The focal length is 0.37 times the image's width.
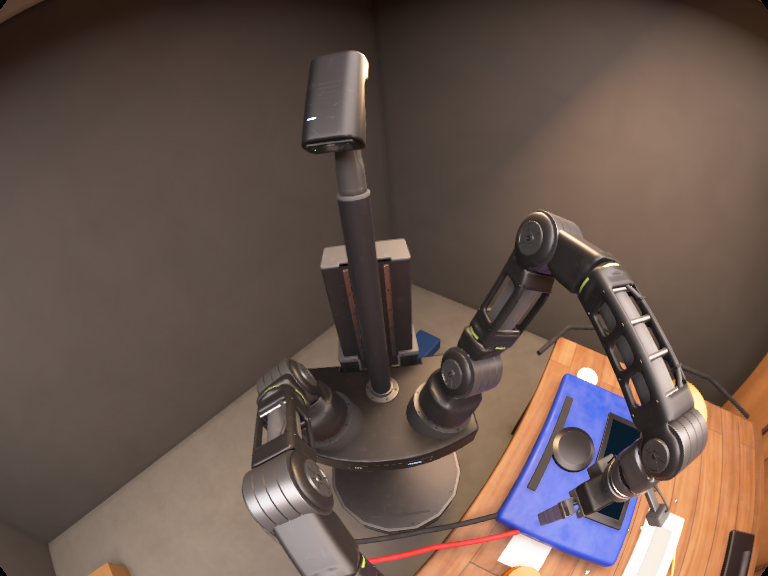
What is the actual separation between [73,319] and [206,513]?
4.135 feet

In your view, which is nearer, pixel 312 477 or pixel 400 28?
pixel 312 477

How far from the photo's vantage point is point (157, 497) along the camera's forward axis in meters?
1.050

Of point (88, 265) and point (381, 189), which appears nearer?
point (88, 265)

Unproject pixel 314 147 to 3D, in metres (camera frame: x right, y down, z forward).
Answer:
(-0.087, -0.175, 0.320)

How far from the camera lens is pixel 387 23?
1392mm

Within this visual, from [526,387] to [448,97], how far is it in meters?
1.941

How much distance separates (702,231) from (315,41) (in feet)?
8.108

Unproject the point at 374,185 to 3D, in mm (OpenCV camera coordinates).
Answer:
(-73, -790, 2107)

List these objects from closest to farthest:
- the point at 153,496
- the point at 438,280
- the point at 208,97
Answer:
the point at 208,97
the point at 153,496
the point at 438,280

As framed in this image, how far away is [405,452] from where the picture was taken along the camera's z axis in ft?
1.932

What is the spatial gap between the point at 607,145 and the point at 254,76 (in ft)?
6.195

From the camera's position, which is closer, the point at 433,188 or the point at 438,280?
the point at 433,188

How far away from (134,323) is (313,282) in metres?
1.222

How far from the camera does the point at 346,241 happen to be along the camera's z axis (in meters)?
0.460

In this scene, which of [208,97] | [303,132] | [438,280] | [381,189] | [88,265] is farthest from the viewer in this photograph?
[438,280]

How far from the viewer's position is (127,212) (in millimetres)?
894

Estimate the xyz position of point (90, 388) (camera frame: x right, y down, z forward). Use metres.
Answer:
(-1.564, 0.535, 0.872)

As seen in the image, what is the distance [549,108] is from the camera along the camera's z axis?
1159 millimetres

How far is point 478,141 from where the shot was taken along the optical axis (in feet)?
5.114

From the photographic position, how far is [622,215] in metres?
1.170

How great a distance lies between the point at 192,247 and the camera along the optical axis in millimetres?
1225

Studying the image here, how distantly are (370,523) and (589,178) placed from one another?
6.594ft
